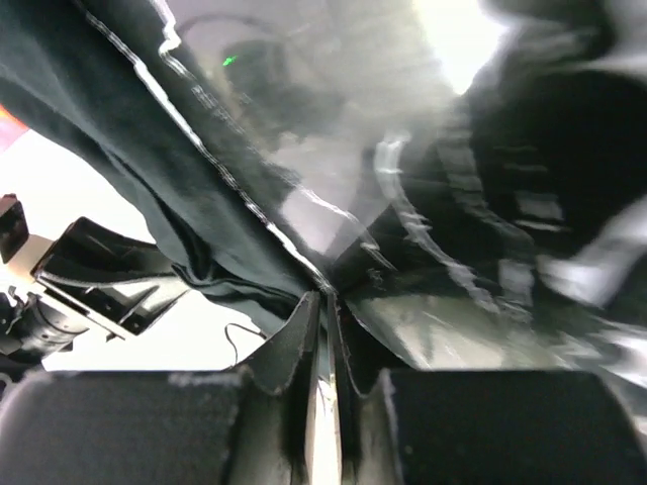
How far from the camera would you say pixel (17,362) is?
about 38.2cm

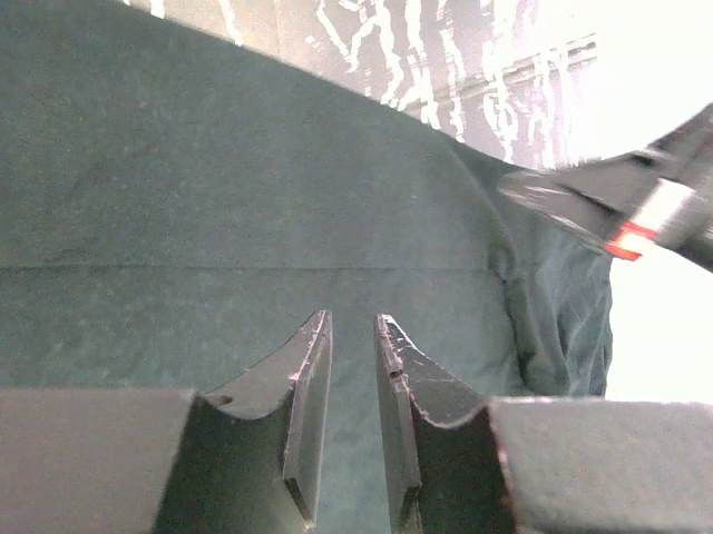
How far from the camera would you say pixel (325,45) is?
about 28.6cm

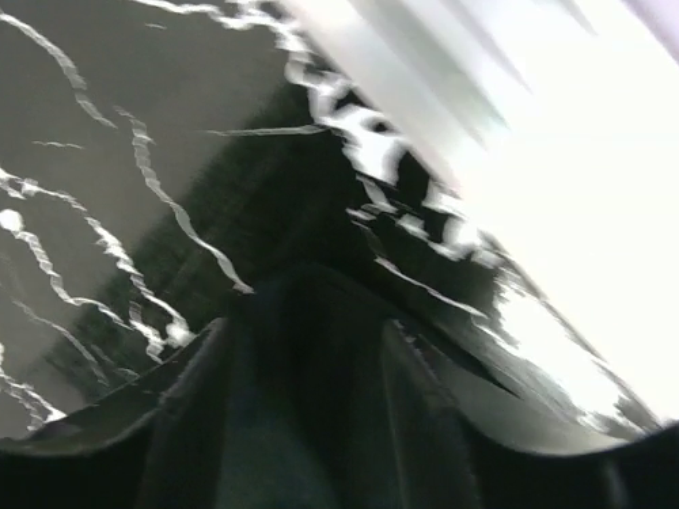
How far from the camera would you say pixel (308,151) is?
about 14.9cm

